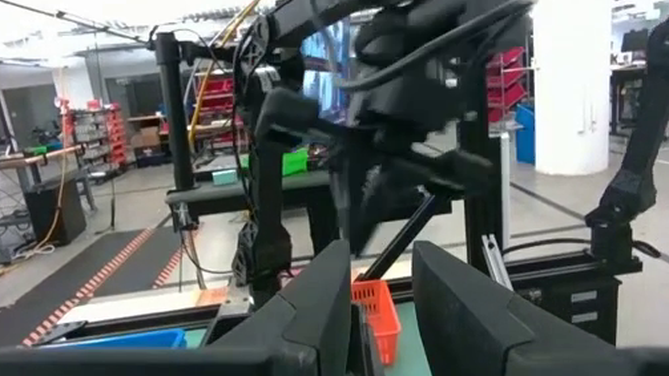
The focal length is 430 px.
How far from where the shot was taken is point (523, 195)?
3746mm

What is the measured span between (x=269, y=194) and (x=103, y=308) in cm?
45.6

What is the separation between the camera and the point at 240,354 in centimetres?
3.6

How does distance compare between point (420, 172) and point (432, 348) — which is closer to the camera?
point (432, 348)

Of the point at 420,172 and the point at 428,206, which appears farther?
the point at 428,206

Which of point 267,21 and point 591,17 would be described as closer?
point 267,21

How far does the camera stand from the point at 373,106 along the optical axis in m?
0.292

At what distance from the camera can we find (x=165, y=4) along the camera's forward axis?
15.146 feet

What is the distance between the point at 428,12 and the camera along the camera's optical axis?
29.4cm

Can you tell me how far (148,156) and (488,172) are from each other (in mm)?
5518

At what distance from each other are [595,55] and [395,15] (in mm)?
4229

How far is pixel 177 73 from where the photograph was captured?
1071 millimetres

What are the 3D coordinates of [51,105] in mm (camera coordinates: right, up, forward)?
(-3038, 886, 4629)

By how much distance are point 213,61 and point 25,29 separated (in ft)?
14.828

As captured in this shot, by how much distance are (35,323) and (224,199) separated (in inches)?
87.33

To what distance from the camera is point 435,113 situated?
0.282 metres

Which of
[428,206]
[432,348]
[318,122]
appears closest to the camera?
[432,348]

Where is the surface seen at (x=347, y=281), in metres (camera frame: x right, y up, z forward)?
(0.003, -0.020, 0.092)

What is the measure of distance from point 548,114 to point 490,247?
386.5 centimetres

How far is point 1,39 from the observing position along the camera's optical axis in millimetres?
4355

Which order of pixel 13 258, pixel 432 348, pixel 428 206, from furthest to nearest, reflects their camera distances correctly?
1. pixel 13 258
2. pixel 428 206
3. pixel 432 348

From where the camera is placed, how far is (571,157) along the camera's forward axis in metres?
4.025

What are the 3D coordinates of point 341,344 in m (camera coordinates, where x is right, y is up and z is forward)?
(0.001, -0.032, 0.088)
